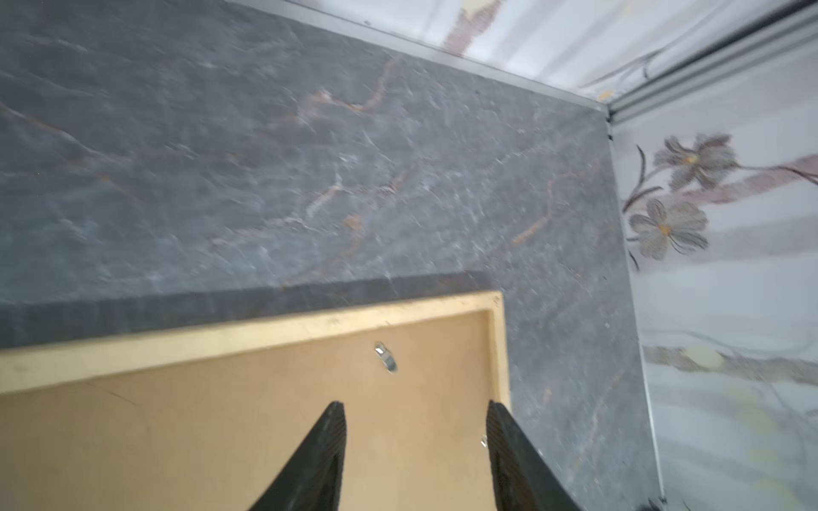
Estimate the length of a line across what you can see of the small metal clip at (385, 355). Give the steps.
Actual size: about 2.5 cm
Endpoints: (377, 343), (395, 371)
Apparent size = sqrt((395 - 377)^2 + (371 - 343)^2) = 33 px
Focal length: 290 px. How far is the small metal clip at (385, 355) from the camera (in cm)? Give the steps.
Distance = focal length * actual size / apparent size = 290 * 2.5 / 33 = 22.0 cm
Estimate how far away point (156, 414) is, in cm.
14.2
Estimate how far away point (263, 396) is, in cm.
16.7
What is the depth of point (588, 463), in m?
0.357
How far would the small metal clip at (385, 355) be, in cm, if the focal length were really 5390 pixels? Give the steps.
Distance = focal length * actual size / apparent size = 5390 * 2.5 / 33 = 408.3 cm
